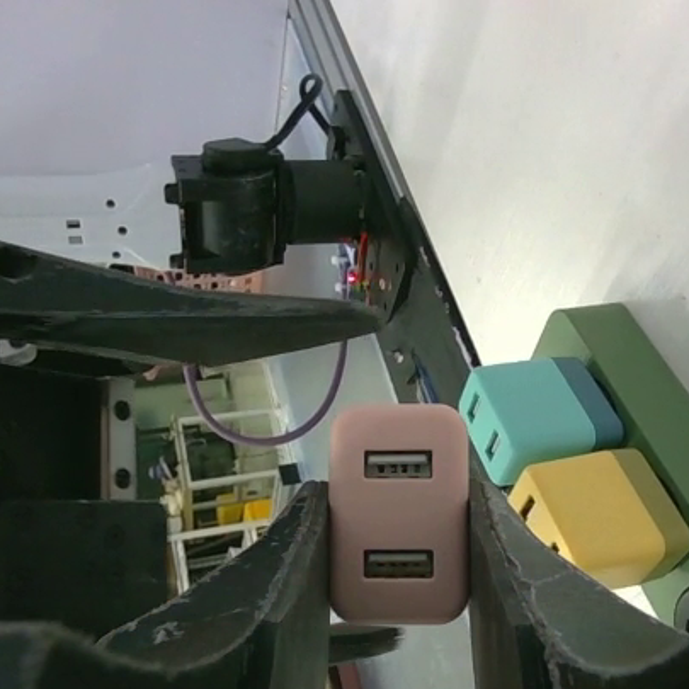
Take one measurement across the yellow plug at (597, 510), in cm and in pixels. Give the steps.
Actual size ≈ 4.5 cm
Endpoints: (563, 459), (644, 581)
Size in pixels = sqrt((644 - 563)^2 + (581 - 459)^2) = 146 px
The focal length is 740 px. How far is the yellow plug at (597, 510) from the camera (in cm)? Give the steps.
Distance = focal length * actual size / size in pixels = 740 * 4.5 / 146 = 22.8 cm
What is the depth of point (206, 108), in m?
0.81
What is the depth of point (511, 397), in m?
0.26
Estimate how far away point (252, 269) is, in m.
0.53
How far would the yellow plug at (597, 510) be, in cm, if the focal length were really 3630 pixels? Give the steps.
Distance = focal length * actual size / size in pixels = 3630 * 4.5 / 146 = 111.9 cm
